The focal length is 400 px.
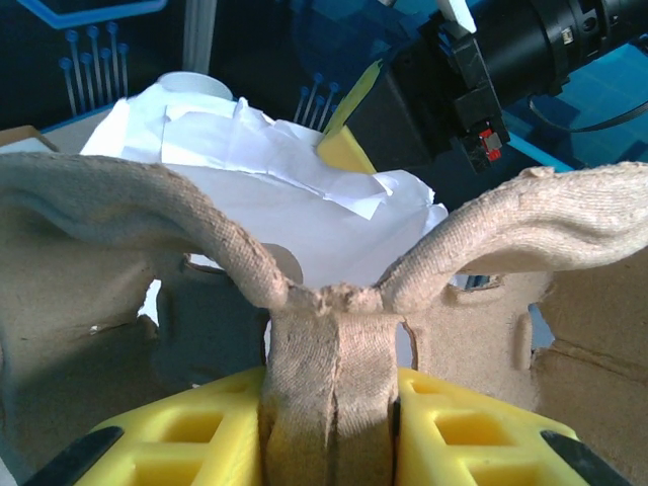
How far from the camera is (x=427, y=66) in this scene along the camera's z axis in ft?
0.662

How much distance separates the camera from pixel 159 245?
0.269 feet

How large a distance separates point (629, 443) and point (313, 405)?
0.341 ft

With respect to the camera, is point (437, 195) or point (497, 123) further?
point (437, 195)

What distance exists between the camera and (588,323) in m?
0.114

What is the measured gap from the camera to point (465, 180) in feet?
2.387

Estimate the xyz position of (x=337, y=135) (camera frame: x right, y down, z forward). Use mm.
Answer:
(8, -61, 225)

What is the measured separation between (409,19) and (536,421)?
0.686m

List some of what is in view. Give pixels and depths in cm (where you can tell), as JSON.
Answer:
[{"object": "tan pulp cup carrier", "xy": [334, 333], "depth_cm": 6.5}, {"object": "white paper bag", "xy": [303, 192]}]

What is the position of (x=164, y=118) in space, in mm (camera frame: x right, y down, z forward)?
(-102, -79, 251)

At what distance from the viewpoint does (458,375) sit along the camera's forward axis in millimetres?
109

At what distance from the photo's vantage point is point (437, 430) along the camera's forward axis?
0.063 metres

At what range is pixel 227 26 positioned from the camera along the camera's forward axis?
780 millimetres

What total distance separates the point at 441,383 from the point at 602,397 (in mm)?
68

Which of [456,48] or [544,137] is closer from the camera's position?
[456,48]

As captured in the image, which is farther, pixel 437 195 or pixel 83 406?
pixel 437 195

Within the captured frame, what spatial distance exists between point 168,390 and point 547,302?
11.3 centimetres

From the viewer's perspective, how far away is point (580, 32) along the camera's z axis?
0.184 metres
